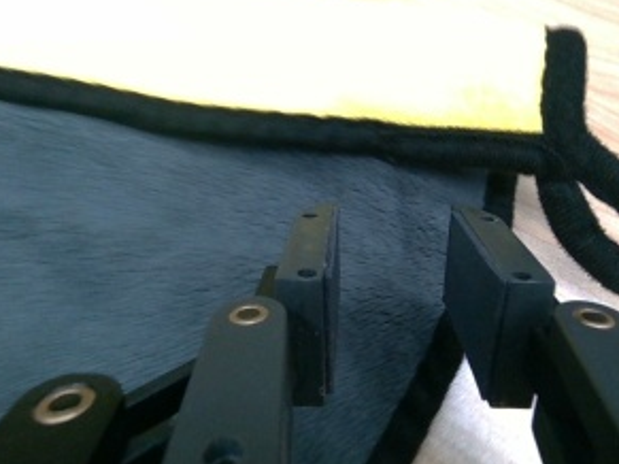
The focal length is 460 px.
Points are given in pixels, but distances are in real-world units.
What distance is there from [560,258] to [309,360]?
0.08 metres

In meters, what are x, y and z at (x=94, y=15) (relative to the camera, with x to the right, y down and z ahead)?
(-0.085, -0.086, 0.192)

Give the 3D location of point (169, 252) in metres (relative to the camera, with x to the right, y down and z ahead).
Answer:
(-0.036, 0.005, 0.125)

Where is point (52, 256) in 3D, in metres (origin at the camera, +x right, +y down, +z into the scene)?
(-0.066, 0.006, 0.125)

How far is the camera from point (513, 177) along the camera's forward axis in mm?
141

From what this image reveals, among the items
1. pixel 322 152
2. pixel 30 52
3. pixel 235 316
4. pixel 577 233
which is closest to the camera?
pixel 235 316

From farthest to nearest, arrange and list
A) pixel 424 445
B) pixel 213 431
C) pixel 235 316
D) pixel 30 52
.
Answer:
pixel 30 52, pixel 424 445, pixel 235 316, pixel 213 431

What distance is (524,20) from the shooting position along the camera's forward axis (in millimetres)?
185

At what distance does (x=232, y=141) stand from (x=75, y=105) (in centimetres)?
5.4

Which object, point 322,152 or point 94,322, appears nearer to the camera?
point 94,322

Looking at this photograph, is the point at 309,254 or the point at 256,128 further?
the point at 256,128

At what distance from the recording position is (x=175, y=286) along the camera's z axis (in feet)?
0.39

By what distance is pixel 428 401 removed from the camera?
9.9 centimetres

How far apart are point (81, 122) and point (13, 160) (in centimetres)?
2.3

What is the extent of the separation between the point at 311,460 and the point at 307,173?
3.13 inches

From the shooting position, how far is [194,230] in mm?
129

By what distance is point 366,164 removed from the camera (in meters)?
0.14

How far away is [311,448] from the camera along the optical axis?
95 mm

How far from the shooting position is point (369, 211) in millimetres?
130

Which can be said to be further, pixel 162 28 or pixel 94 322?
pixel 162 28

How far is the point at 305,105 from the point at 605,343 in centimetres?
12.7

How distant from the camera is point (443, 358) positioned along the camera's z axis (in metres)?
0.10

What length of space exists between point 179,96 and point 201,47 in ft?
0.09
